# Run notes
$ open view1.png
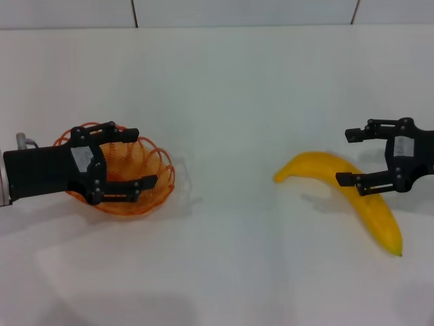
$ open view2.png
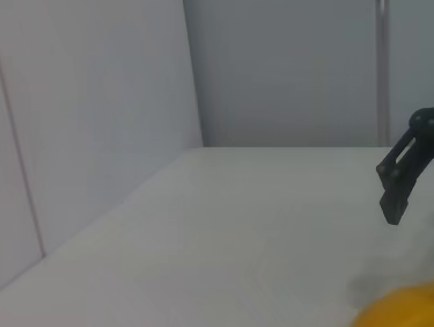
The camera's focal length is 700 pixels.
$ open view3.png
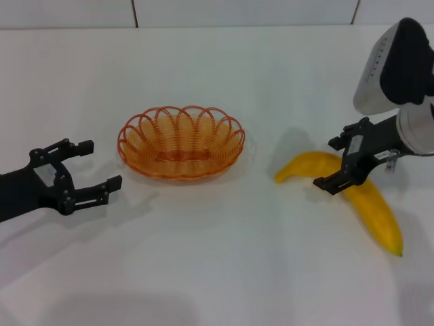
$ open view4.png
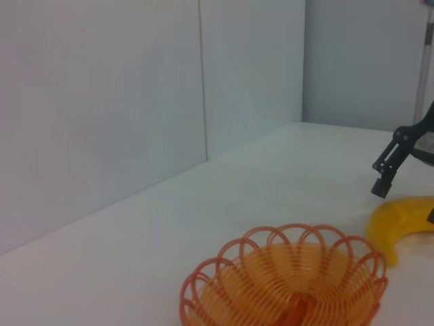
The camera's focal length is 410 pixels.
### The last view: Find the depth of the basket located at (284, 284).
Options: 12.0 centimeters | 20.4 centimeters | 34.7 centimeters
34.7 centimeters

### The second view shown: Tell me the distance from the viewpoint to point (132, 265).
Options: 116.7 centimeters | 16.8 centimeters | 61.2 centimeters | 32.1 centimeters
61.2 centimeters

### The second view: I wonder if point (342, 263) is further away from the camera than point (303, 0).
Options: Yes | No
No

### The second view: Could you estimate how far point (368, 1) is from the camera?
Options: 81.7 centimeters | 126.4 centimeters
81.7 centimeters

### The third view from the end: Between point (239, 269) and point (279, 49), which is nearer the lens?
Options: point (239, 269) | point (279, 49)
point (239, 269)

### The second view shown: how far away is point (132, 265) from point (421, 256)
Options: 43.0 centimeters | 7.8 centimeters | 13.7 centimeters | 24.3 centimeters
24.3 centimeters

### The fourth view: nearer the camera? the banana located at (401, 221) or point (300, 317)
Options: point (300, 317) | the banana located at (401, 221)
point (300, 317)

